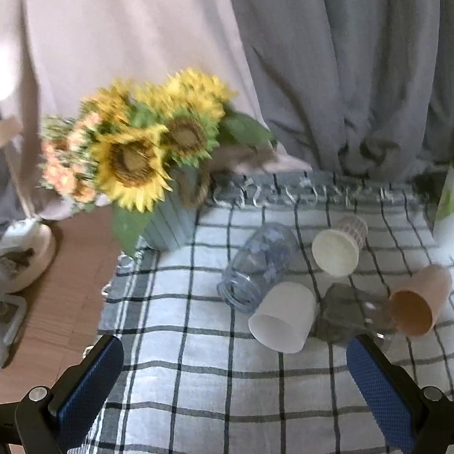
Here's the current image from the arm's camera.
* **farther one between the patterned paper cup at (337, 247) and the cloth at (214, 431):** the patterned paper cup
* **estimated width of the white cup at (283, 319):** 6.2cm
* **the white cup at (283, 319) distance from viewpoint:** 27.4cm
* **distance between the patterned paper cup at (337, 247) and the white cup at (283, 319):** 15.2cm
